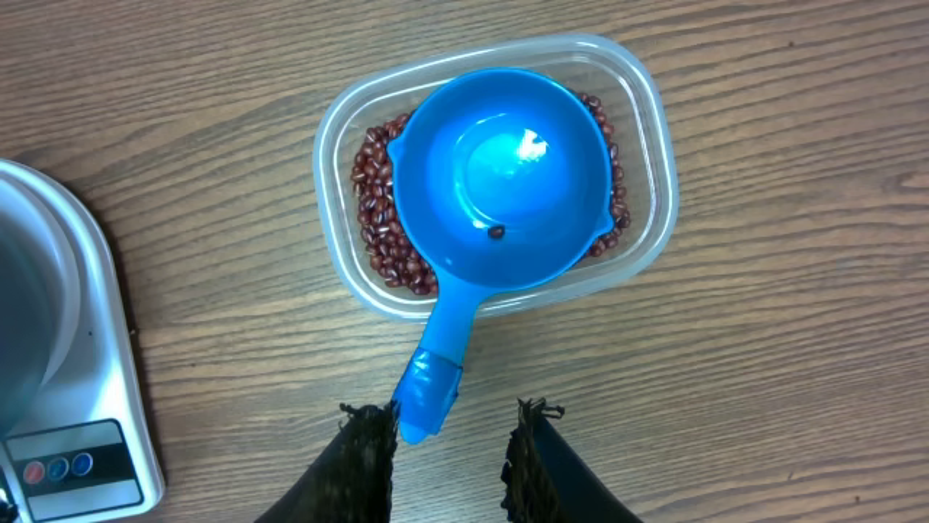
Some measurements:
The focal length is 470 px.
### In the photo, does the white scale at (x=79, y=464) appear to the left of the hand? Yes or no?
Yes.

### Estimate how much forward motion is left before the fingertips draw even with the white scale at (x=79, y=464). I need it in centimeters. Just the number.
12.3

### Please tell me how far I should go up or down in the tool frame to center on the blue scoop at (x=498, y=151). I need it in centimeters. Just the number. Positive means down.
-2.6

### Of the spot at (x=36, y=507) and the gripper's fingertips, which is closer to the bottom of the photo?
The spot at (x=36, y=507).

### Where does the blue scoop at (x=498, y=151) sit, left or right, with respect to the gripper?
right

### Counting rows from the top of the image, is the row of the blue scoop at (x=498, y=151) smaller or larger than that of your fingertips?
Smaller.

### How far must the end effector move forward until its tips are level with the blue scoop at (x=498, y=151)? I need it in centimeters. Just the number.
14.5

